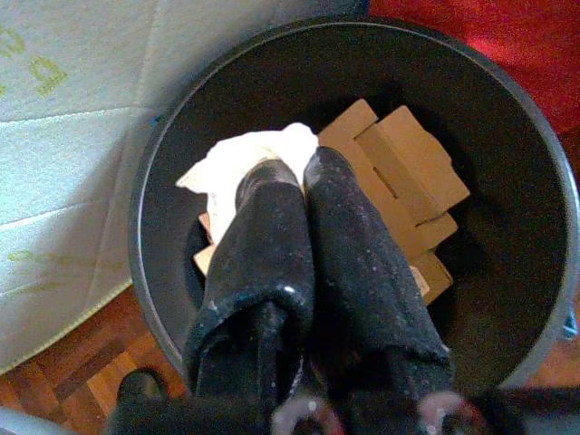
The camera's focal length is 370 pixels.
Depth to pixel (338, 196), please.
roughly 2.7 inches

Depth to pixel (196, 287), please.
roughly 12.6 inches

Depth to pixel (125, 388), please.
roughly 22.0 inches

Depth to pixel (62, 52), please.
roughly 8.2 inches

